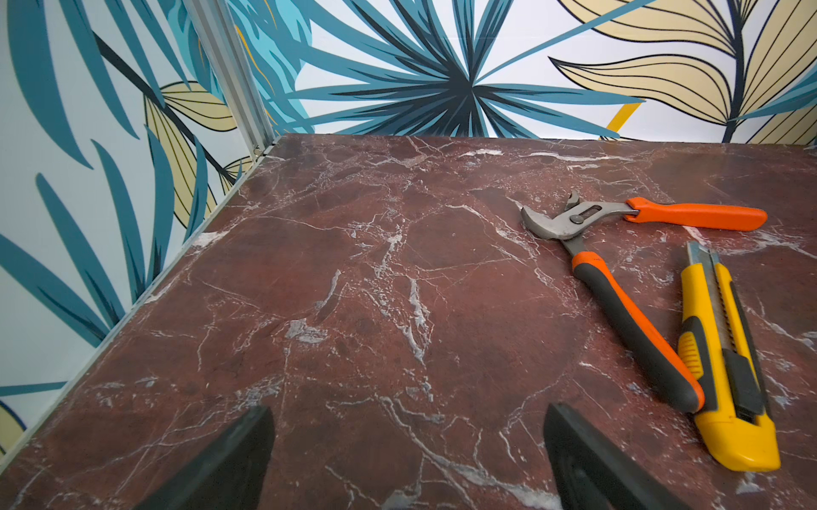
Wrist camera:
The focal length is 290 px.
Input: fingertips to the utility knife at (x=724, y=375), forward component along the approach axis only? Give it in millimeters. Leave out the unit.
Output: 52
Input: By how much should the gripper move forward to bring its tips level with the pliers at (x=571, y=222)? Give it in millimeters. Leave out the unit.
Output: 177
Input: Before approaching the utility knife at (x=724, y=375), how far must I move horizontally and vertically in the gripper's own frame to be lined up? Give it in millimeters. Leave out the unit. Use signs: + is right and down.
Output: (179, 42)
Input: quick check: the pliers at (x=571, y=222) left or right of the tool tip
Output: right
